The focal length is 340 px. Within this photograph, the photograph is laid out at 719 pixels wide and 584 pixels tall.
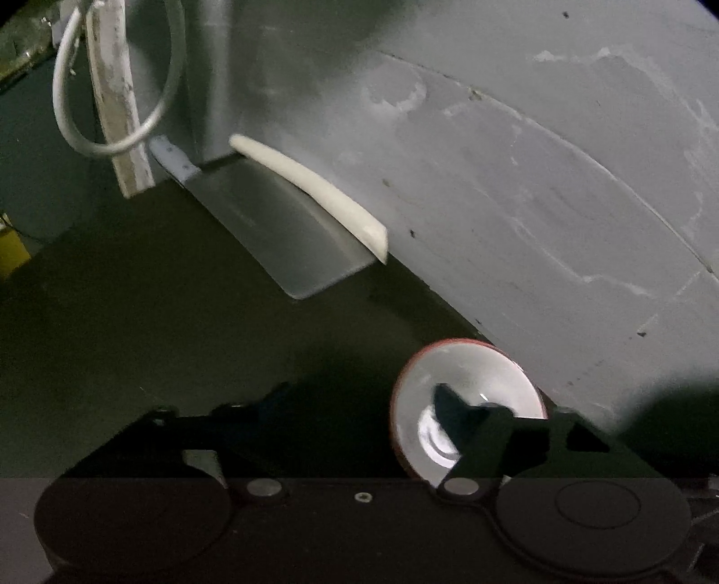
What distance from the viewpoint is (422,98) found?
173mm

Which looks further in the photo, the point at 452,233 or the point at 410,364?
the point at 452,233

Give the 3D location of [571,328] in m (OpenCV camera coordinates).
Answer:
(0.127, 0.012, 0.179)

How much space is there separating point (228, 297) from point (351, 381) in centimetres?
10.2

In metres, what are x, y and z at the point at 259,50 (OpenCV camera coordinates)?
(-0.102, -0.252, 0.247)

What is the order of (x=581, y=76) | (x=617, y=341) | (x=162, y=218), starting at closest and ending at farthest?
(x=581, y=76), (x=617, y=341), (x=162, y=218)

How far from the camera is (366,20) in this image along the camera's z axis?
16.0 cm

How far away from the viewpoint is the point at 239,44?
0.857 ft

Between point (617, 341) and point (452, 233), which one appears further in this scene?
point (452, 233)

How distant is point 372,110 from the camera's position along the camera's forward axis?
20.6 centimetres

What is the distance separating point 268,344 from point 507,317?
0.519 ft

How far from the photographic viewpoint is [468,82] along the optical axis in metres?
0.15

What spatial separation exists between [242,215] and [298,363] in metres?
0.14

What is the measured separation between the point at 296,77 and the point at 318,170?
8.9cm

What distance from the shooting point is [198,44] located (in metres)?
0.30

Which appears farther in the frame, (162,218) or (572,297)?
(162,218)

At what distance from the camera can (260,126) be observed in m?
0.32

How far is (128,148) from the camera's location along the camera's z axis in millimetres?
341

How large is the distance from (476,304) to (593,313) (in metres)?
0.09

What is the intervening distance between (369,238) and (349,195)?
4.9cm

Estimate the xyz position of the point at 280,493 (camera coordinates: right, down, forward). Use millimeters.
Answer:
(-16, 35, 55)

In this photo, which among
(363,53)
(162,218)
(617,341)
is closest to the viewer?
(617,341)

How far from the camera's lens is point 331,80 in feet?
0.70
